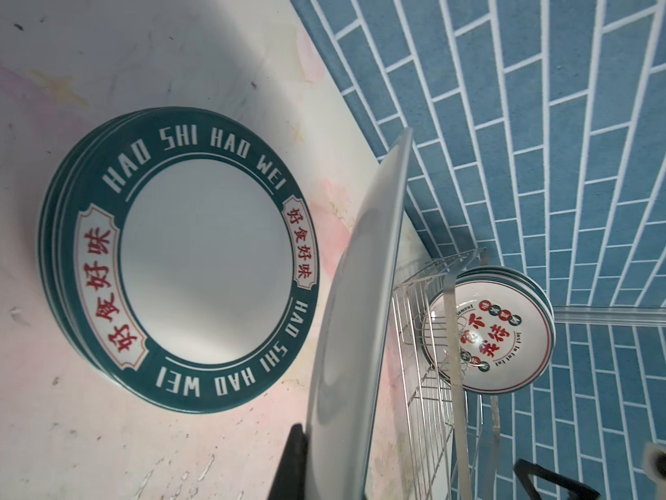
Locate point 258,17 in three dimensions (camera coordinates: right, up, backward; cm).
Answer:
(-7.2, 20.4, -27.9)

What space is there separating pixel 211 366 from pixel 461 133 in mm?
445

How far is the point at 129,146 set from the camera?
0.137 metres

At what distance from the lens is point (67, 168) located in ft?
0.410

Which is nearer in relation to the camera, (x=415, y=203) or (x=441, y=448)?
(x=415, y=203)

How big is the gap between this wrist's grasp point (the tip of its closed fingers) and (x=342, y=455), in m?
0.034

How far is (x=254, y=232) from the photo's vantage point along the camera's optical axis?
0.210m

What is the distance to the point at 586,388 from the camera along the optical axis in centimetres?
72.0

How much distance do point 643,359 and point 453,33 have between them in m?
0.837

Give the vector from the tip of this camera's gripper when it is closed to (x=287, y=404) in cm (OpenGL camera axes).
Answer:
(-3.7, -8.2, -16.9)

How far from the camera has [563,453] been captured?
26.67 inches

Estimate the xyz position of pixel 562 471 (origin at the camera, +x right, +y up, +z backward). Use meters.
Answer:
(0.544, -0.490, -0.663)

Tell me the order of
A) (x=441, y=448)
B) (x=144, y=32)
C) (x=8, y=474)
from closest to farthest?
(x=8, y=474) < (x=144, y=32) < (x=441, y=448)

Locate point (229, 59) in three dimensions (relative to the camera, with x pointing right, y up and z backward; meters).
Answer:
(-0.089, 0.149, -0.244)

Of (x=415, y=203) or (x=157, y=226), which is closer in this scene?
(x=157, y=226)

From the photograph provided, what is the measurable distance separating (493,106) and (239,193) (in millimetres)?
370

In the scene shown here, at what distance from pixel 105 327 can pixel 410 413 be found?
0.522m

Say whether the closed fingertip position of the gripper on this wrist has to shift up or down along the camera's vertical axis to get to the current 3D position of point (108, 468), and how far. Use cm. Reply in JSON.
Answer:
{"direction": "down", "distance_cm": 5.8}

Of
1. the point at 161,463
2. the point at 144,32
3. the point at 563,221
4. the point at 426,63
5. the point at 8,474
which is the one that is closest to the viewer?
the point at 8,474

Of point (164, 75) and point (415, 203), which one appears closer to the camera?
point (164, 75)

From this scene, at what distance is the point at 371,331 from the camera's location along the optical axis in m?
0.068

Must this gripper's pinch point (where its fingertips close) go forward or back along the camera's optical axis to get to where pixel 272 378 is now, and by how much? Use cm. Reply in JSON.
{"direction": "forward", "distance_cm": 10.6}

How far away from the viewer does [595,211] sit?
0.506 m

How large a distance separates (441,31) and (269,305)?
1.134 feet

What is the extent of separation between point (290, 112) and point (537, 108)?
319 mm

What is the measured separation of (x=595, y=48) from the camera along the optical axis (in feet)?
1.089

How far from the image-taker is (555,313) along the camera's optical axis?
0.811 metres
